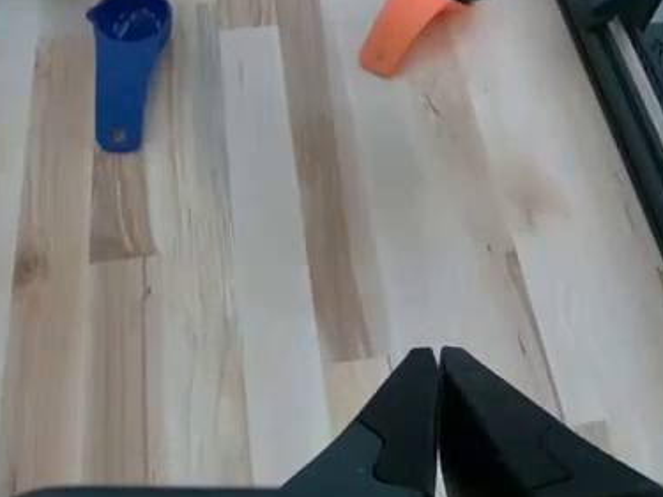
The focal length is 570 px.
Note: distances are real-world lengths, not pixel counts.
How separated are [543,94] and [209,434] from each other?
328 millimetres

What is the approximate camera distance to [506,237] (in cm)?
36.7

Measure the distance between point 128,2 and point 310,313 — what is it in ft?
0.894

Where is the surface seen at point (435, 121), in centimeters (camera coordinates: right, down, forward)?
(7.5, -9.0, 41.1)

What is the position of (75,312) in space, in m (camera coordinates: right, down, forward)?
(-0.149, 0.038, 0.349)

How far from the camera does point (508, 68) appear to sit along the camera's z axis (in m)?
0.433

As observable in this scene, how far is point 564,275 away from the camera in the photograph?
0.354m

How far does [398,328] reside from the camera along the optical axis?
340mm

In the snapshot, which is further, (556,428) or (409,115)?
(409,115)

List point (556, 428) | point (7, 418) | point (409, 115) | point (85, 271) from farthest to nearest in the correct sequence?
point (409, 115) → point (85, 271) → point (7, 418) → point (556, 428)

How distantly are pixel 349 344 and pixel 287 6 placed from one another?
0.280 metres

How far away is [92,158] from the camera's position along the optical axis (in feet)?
1.308

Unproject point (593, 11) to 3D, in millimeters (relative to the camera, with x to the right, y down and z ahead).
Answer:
(196, -178, 424)

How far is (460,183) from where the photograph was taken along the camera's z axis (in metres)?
0.387

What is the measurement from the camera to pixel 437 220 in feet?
1.227

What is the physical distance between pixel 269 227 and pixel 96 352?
4.89 inches

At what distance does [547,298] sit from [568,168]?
0.101 m

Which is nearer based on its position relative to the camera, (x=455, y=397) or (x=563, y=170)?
(x=455, y=397)

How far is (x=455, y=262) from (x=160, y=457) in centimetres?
20.3

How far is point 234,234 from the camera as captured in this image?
37.1 centimetres

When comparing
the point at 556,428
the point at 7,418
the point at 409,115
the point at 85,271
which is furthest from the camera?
the point at 409,115

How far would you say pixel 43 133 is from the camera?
1.341 feet

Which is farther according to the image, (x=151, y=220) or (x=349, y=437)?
(x=151, y=220)
